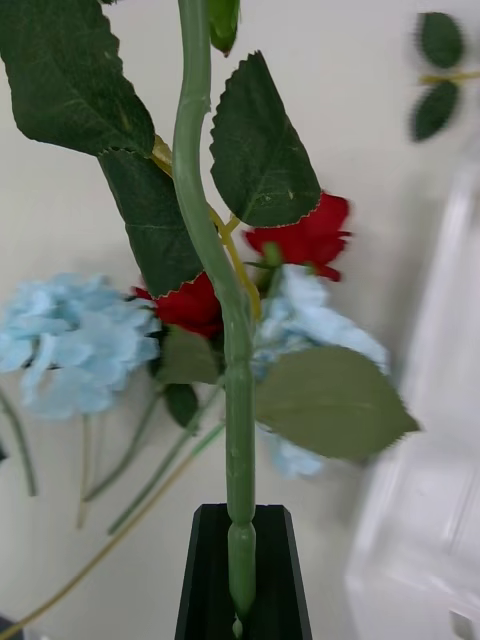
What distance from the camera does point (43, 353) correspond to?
32.5cm

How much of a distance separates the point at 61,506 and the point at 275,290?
370mm

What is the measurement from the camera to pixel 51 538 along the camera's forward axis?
46.2 cm

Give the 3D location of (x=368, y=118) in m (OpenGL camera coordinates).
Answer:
(0.110, 0.167, -0.320)

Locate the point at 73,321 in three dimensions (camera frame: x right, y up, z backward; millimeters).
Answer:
(-148, 0, -359)

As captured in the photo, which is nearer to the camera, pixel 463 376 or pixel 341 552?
pixel 463 376

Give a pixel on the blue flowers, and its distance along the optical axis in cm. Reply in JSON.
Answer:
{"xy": [69, 341], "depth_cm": 32.9}

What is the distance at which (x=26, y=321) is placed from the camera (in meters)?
0.346

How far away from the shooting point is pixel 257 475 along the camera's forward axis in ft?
1.206

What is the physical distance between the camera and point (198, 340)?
0.313 meters

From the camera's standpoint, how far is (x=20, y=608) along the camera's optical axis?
0.486 meters

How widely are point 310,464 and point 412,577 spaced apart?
0.395 ft

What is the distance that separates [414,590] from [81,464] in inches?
13.62

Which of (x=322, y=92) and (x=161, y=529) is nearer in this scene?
(x=322, y=92)

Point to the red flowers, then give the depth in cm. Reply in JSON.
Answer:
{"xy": [305, 236], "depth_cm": 27.1}

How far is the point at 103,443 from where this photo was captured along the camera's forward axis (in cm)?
42.9

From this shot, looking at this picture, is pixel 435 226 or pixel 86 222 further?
pixel 86 222

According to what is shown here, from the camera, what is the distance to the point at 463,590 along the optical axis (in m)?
0.300

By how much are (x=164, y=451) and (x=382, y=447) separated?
22.7 centimetres
